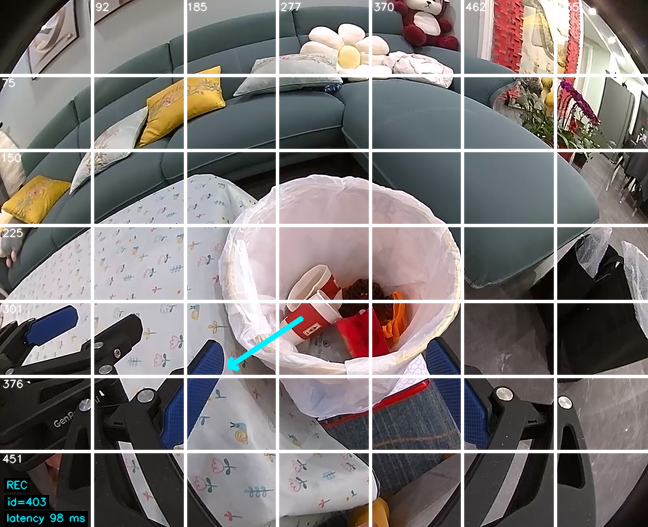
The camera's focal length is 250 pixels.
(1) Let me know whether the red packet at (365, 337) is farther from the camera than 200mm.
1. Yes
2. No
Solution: 1.
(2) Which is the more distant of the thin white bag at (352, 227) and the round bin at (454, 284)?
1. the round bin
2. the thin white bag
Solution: 2.
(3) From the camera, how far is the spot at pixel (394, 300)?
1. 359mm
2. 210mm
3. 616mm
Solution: 1.
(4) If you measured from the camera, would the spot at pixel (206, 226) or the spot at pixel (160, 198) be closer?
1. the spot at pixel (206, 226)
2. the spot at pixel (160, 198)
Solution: 1.
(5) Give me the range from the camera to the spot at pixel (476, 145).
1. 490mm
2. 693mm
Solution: 1.
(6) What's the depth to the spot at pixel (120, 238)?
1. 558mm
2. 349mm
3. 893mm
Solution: 2.
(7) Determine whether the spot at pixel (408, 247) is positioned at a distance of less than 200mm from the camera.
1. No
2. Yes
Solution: 1.
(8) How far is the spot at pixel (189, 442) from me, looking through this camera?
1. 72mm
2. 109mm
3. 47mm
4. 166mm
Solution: 4.
